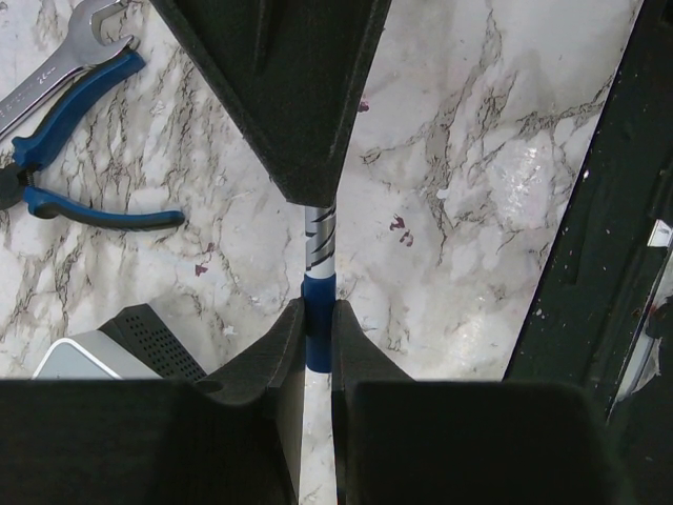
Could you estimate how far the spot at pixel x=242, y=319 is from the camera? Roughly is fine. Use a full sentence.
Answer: The estimated depth of the spot at pixel x=242, y=319 from the camera is 0.28 m.
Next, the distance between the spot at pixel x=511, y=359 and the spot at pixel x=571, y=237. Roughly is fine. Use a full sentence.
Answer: The distance of the spot at pixel x=511, y=359 from the spot at pixel x=571, y=237 is about 0.08 m.
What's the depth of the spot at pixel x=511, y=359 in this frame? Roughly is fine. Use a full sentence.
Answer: The z-distance from the camera to the spot at pixel x=511, y=359 is 0.25 m.
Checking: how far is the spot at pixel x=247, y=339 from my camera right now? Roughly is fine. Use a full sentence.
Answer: Seen from the camera, the spot at pixel x=247, y=339 lies at a depth of 0.28 m.
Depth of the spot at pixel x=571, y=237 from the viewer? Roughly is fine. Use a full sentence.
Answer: The distance between the lens and the spot at pixel x=571, y=237 is 0.25 m.
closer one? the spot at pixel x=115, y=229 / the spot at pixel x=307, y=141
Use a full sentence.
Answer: Comparing the spot at pixel x=115, y=229 and the spot at pixel x=307, y=141, the smaller distance from the camera belongs to the spot at pixel x=307, y=141.
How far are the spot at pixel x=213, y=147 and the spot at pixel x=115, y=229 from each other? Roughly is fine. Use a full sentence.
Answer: As the crow flies, the spot at pixel x=213, y=147 to the spot at pixel x=115, y=229 is 0.09 m.
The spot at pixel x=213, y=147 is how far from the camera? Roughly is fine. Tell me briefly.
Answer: The spot at pixel x=213, y=147 sits 0.28 m from the camera.
